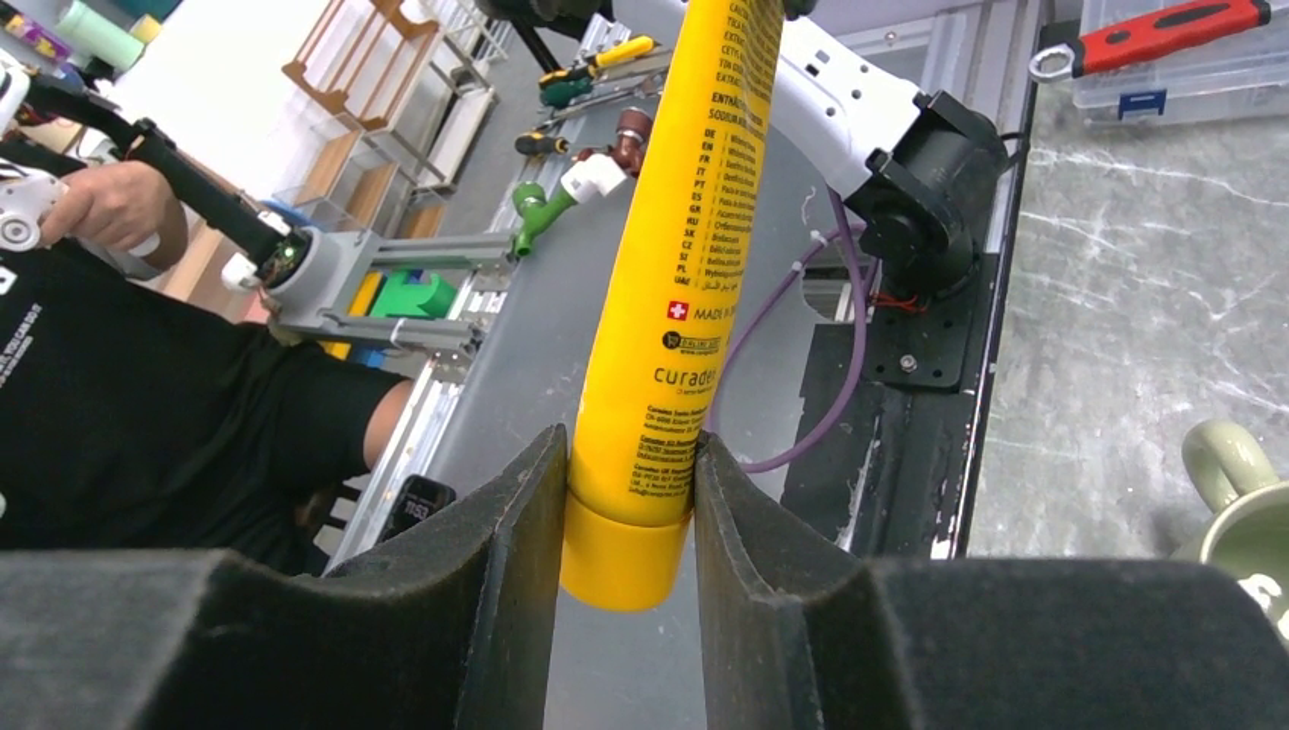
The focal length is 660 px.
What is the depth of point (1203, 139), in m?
0.459
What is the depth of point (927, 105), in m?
0.389
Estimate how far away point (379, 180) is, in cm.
240.2
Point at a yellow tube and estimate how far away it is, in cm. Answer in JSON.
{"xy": [684, 274], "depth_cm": 12.0}
